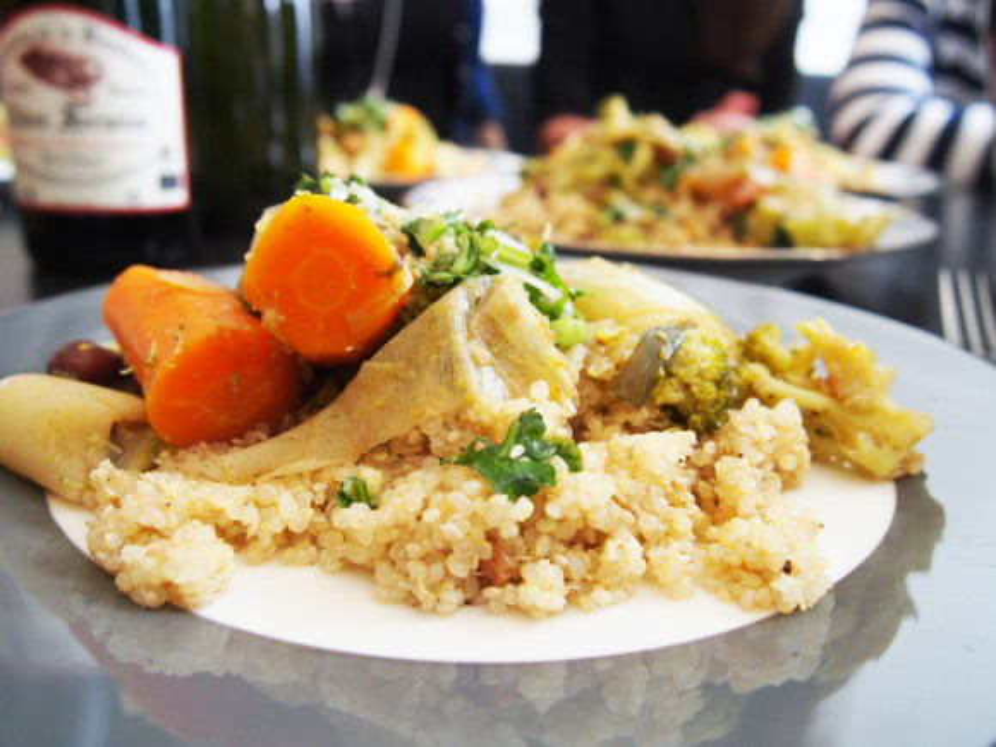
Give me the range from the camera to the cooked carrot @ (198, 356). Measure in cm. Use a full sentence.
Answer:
The distance from the camera to the cooked carrot @ (198, 356) is 30.2 centimetres.
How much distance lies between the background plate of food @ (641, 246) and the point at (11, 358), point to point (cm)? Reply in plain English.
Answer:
Straight-line distance, the background plate of food @ (641, 246) to the point at (11, 358): 25.3 centimetres.
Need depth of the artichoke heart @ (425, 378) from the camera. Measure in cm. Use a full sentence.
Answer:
The distance between the lens and the artichoke heart @ (425, 378) is 28.7 centimetres.
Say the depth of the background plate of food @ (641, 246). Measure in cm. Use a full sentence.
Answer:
Seen from the camera, the background plate of food @ (641, 246) lies at a depth of 52.7 centimetres.
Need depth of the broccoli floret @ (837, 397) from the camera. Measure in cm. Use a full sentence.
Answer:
The distance between the lens and the broccoli floret @ (837, 397) is 32.9 centimetres.
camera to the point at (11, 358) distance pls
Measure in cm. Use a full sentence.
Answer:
The point at (11, 358) sits 35.5 centimetres from the camera.
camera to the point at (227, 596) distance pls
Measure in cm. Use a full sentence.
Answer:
The distance between the camera and the point at (227, 596) comes out to 26.1 centimetres.
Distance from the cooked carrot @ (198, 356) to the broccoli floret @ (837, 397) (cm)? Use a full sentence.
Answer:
The Euclidean distance from the broccoli floret @ (837, 397) to the cooked carrot @ (198, 356) measures 15.0 centimetres.
